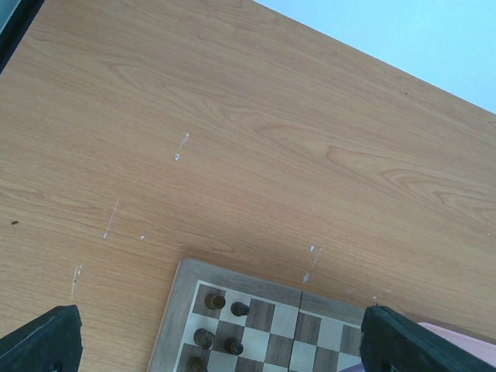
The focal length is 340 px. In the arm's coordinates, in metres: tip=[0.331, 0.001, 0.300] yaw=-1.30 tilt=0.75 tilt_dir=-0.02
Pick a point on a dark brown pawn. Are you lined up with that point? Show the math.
Dark brown pawn: pixel (197, 367)
Going straight down, the gripper lands at: (153, 307)
Offset right in the picture ~ 0.040 m
Offset up in the picture ~ -0.054 m
Picture right, in the arm's axes = (cos(yaw), sin(yaw)) = (cos(-1.30), sin(-1.30)) = (0.267, -0.964)
Picture up, in the arm's axes = (-sin(yaw), cos(yaw)) = (0.964, 0.267)
Move = offset right * picture right + offset up * picture up = 0.040 * (0.267, -0.964) + (-0.054) * (0.964, 0.267) = (-0.041, -0.053) m
Goal = tip + move = (0.331, 0.001) + (-0.041, -0.053) = (0.290, -0.052) m
Length of the move = sqrt((-0.041)**2 + (-0.053)**2) = 0.067 m
Lined up (within 0.02 m)? 0.067 >= 0.02, so no
